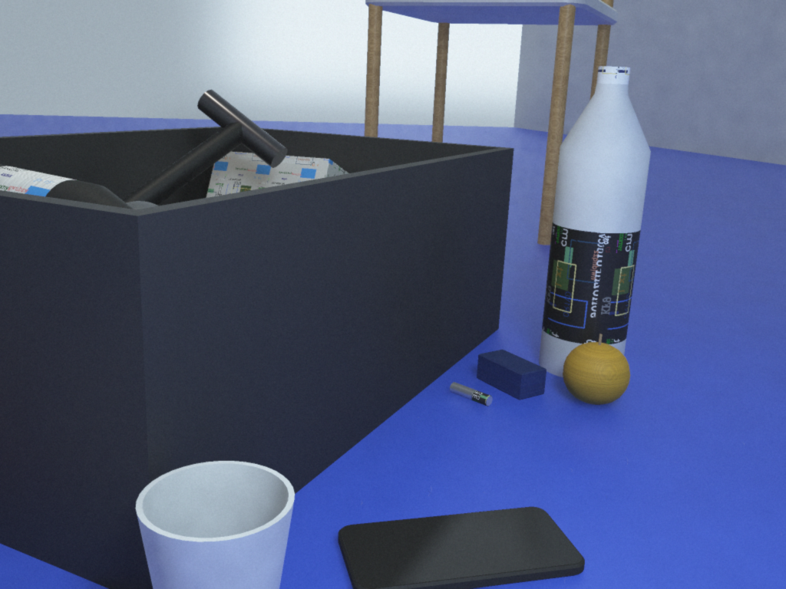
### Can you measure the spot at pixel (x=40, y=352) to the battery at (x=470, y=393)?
41 cm

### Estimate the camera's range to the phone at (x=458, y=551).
48 cm

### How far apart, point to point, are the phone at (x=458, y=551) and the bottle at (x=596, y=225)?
39 cm

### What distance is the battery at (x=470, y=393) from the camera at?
73 cm

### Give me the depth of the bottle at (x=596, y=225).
75 cm

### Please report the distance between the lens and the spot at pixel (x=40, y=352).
42 cm

